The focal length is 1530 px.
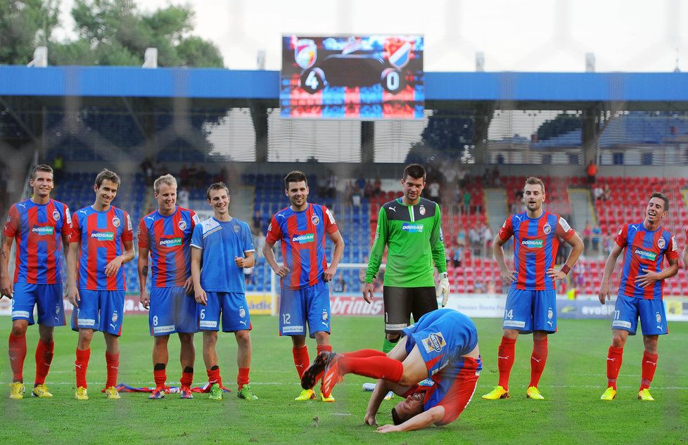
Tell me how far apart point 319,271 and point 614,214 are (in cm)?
2414

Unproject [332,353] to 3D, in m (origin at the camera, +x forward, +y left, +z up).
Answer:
(7.21, 0.05, -0.61)

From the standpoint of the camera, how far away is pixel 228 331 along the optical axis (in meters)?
11.2

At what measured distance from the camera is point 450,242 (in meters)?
30.1

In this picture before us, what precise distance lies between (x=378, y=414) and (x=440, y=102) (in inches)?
1146

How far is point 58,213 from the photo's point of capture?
37.4ft

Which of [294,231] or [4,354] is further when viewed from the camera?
[4,354]

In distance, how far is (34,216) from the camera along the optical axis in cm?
1127

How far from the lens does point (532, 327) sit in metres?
11.7

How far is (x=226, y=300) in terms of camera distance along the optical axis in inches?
440

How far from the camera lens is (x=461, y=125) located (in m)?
31.2

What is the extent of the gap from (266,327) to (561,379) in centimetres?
1325

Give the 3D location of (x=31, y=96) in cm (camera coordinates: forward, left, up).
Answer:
(2273, 463, 187)

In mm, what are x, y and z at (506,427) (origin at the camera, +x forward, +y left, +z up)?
(8656, -919, -1159)

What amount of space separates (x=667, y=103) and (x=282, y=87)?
2276 centimetres

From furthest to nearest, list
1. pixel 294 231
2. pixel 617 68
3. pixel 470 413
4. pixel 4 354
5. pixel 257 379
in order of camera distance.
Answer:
pixel 4 354 → pixel 257 379 → pixel 294 231 → pixel 470 413 → pixel 617 68

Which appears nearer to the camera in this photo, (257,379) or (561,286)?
(257,379)

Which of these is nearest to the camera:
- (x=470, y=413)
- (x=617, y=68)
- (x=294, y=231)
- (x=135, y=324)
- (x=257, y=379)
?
(x=617, y=68)

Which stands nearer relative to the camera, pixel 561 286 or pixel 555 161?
pixel 555 161

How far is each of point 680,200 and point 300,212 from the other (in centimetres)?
2558

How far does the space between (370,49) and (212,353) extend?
2533cm

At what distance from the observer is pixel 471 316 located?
3262 centimetres

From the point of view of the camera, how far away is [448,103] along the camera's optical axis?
1511 inches
